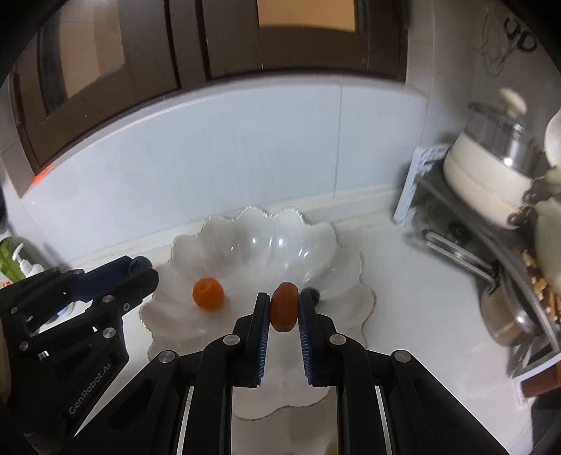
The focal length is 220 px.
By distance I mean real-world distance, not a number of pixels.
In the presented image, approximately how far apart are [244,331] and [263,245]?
25.0 centimetres

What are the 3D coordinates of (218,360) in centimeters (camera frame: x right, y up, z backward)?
(-2.3, -4.3, -6.6)

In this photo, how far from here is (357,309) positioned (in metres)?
0.229

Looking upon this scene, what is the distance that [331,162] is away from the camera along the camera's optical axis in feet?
1.063

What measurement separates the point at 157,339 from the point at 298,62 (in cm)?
43.0

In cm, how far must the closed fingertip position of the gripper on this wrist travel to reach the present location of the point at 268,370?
15.2

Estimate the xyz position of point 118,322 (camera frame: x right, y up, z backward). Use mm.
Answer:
(-86, -43, -82)

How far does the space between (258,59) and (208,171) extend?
18.9 centimetres

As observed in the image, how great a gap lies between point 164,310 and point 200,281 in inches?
2.67

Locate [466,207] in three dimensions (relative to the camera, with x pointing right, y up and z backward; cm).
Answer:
(25.8, 4.8, -22.2)

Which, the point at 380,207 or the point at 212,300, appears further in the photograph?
the point at 380,207

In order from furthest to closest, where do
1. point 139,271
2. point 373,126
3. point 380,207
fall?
point 380,207
point 373,126
point 139,271

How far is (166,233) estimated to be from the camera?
0.331 metres

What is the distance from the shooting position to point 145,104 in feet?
0.745

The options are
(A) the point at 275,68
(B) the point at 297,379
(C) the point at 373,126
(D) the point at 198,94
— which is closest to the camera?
(B) the point at 297,379

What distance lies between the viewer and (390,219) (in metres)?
0.403

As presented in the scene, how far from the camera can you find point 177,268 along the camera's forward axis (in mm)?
291

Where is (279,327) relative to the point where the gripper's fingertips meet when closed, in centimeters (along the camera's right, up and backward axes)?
(-0.4, -1.1, 1.7)

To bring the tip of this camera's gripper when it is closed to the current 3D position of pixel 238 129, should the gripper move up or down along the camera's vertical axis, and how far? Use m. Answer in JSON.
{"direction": "up", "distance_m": 0.181}

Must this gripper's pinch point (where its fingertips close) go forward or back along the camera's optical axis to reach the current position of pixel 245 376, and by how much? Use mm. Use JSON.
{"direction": "back", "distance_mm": 65}

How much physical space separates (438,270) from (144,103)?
1.832 ft

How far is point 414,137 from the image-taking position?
1.039 feet

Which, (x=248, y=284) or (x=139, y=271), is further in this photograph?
(x=248, y=284)

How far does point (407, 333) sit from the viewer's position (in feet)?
0.817

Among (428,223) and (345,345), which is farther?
(428,223)

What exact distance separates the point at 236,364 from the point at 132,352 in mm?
305

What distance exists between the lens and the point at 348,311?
0.783 ft
